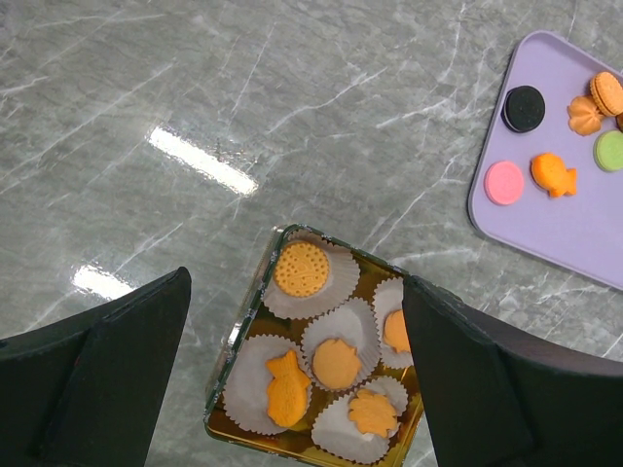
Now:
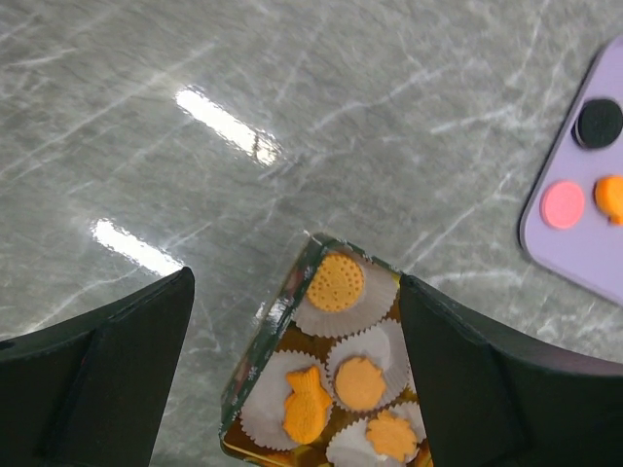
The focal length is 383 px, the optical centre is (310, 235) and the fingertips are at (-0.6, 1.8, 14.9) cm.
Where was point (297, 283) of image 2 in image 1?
[265, 270]
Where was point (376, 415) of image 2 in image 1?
[355, 394]
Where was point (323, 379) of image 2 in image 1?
[300, 361]
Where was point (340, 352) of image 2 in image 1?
[315, 336]
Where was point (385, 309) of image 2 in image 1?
[351, 289]
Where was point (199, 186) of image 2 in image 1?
[168, 191]
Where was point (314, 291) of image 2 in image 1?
[284, 278]
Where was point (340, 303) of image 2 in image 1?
[309, 287]
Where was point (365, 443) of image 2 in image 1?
[349, 424]
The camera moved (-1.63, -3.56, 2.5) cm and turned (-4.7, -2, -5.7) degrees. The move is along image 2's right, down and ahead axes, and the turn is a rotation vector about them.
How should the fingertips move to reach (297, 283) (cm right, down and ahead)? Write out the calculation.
In image 1: (265, 270)
Lens distortion: small
With the camera's turn undone = (265, 270) rotated by (4.7, 2, 5.7) degrees = (277, 235)
Disparity in y = 235 - 283 = -48 px
Pixels from centre = 235 - 235 = 0 px
Depth = (focal length · move down - pixels from centre · move ahead) / disparity = (383 · (-3.56) - 0 · 2.5) / (-48) = (-1363.48 - 0) / (-48) = -1363.48 / (-48) = 28.4 cm
Right of the camera = (x - centre x) · depth / focal length = (297 - 310) · 28.4 / 383 = -1.0 cm
Down from the camera = (y - centre y) · depth / focal length = (283 - 235) · 28.4 / 383 = 3.6 cm
Offset = (right, down, depth) - fingertips = (-1.0, 3.6, 28.4) - (-0.6, 1.8, 14.9) = (-0.4, 1.8, 13.5) cm
Between the fingers? no
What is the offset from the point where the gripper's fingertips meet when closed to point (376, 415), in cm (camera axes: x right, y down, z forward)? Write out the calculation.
In image 1: (355, 394)
Lens distortion: small
With the camera's turn undone = (355, 394) rotated by (4.7, 2, 5.7) degrees = (353, 363)
Disparity in y = 363 - 415 = -52 px
Pixels from centre = 363 - 235 = 128 px
Depth = (focal length · move down - pixels from centre · move ahead) / disparity = (383 · (-3.56) - 128 · 2.5) / (-52) = (-1363.48 - 320) / (-52) = -1683.48 / (-52) = 32.4 cm
Right of the camera = (x - centre x) · depth / focal length = (376 - 310) · 32.4 / 383 = 5.6 cm
Down from the camera = (y - centre y) · depth / focal length = (415 - 235) · 32.4 / 383 = 15.2 cm
Offset = (right, down, depth) - fingertips = (5.6, 15.2, 32.4) - (-0.6, 1.8, 14.9) = (6.2, 13.4, 17.5) cm
Between the fingers? no
